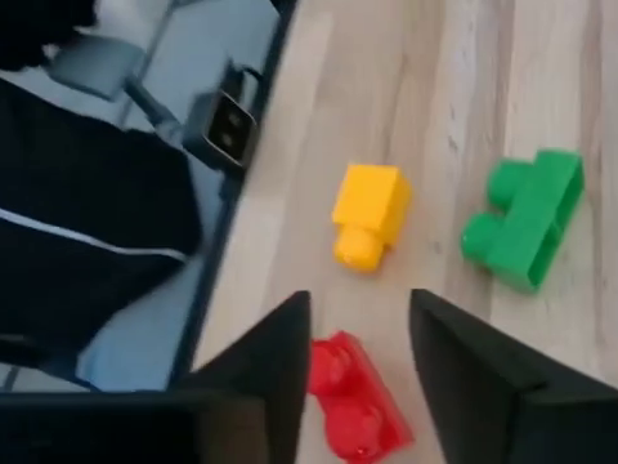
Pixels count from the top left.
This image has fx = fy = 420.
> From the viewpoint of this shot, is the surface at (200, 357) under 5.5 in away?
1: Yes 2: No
2
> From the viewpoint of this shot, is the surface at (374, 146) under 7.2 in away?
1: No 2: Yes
1
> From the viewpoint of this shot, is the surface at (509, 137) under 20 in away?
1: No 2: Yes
2
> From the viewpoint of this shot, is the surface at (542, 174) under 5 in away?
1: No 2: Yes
1
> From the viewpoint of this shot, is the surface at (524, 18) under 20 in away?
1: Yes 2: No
1
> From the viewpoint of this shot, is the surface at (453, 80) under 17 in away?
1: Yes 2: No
1
